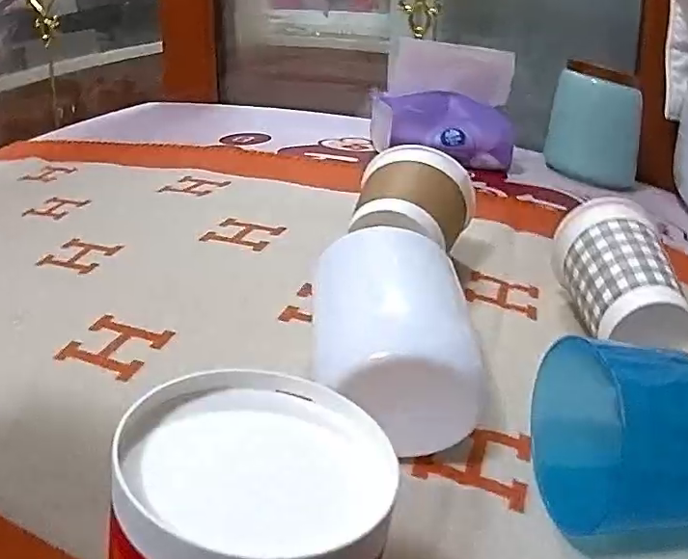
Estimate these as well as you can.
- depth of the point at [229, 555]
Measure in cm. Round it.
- 9 centimetres.
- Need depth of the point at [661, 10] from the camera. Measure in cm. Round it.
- 62 centimetres.
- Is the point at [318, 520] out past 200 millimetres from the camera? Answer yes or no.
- No.
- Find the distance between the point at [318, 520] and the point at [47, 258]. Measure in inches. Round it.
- 13 inches.
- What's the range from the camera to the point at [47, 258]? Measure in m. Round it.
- 0.35 metres.
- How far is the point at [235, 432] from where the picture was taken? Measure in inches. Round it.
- 4 inches.
